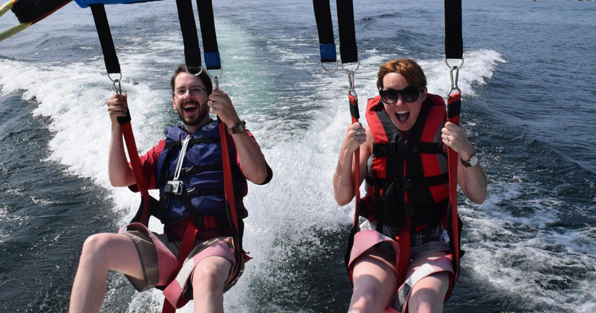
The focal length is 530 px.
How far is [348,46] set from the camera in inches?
98.8

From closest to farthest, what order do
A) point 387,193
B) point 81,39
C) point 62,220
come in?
1. point 387,193
2. point 62,220
3. point 81,39

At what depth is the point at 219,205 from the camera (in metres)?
2.81

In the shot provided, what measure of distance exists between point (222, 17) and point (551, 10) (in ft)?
112

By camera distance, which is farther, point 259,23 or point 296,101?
point 259,23

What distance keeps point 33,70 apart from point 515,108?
32.7 feet

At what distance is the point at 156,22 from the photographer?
60.1 feet

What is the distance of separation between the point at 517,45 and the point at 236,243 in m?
18.6

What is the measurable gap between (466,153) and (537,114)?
7.87 m

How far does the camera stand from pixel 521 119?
352 inches

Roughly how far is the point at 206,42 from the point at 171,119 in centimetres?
530

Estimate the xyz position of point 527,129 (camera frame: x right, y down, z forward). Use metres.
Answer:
(3.59, -0.42, 8.22)

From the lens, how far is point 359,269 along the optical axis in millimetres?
2543

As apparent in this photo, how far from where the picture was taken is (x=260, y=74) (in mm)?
10541

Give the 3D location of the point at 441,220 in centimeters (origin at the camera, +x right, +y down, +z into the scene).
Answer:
(76, 34, 279)

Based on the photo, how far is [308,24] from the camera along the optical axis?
18.9 metres

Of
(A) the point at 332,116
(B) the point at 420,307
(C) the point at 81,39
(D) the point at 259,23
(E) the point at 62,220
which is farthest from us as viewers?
(D) the point at 259,23

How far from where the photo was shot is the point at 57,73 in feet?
35.5

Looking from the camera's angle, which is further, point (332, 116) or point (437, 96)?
point (332, 116)

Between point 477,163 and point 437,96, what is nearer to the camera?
point 477,163

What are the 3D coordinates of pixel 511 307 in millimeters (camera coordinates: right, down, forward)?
(1542, 1087, 3824)

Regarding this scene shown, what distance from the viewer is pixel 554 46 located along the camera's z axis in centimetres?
1896

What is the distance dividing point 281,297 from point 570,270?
7.89 ft
